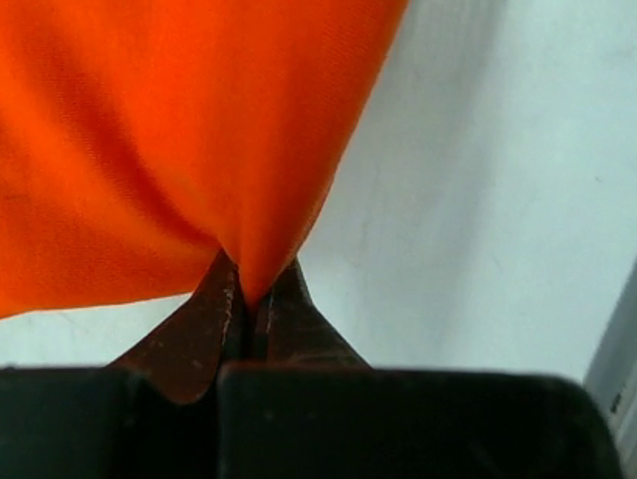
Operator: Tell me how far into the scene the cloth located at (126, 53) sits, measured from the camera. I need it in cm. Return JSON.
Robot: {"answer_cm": 14.8}
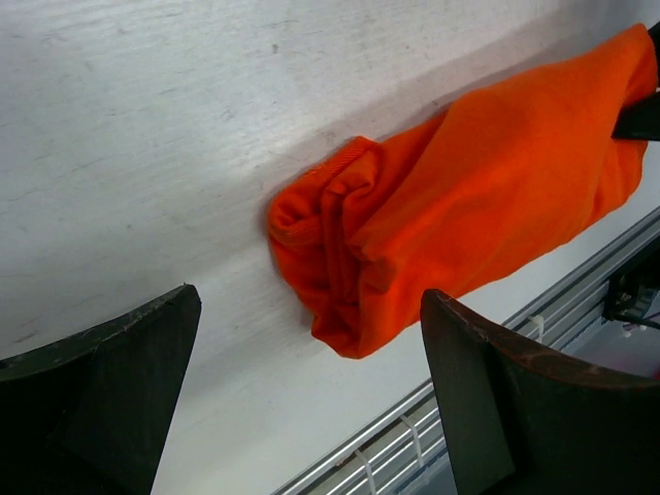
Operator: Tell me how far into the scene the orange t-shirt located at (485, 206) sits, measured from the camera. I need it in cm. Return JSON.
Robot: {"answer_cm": 16.7}
